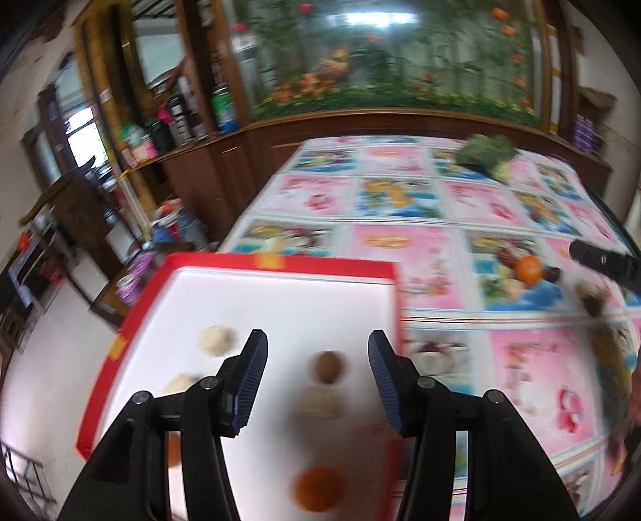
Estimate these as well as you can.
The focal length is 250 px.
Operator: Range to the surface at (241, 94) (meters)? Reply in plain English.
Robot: The camera is 1.050 m from the surface at (241, 94).
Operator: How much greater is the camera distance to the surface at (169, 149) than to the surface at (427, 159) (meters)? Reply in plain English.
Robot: My estimate is 0.770 m.
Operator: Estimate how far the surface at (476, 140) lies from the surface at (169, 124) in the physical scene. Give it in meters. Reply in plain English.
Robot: Around 1.656 m.
